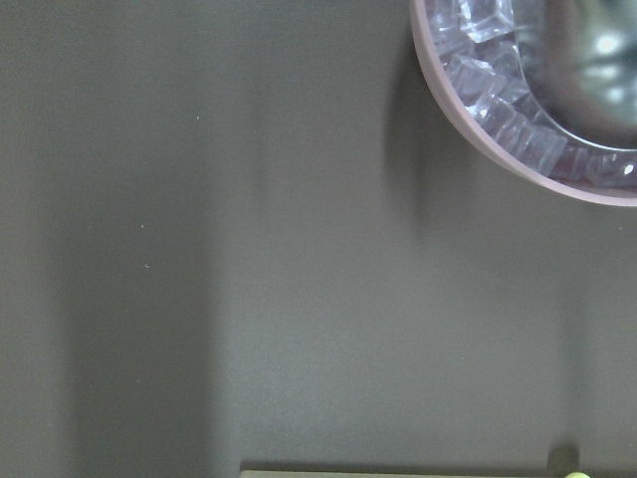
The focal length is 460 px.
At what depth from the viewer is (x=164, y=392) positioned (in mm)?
290

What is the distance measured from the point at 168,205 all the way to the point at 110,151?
0.046m

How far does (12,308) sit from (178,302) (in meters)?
0.102

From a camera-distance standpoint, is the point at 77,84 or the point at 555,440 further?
the point at 555,440

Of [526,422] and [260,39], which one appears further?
[526,422]

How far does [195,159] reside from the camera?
0.278 metres

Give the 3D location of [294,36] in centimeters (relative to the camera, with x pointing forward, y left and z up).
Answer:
(27.4, 1.5, 12.0)

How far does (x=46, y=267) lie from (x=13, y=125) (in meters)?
0.086

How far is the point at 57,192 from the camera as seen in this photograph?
0.909ft

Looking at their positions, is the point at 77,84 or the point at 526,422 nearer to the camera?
the point at 77,84

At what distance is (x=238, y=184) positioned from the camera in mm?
280

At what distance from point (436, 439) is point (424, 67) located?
0.228m

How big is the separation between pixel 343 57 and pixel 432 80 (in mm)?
84

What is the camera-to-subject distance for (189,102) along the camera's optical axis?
27.5cm

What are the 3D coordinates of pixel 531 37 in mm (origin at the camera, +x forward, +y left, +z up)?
(215, -99, 94)

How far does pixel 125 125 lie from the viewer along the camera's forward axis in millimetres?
275

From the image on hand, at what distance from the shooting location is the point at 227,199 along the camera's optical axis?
281 mm

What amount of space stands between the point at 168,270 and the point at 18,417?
0.134 metres

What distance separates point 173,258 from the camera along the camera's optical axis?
28.3cm

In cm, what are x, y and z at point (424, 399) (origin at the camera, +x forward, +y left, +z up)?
(29.5, -6.7, -10.4)

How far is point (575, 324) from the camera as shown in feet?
0.964
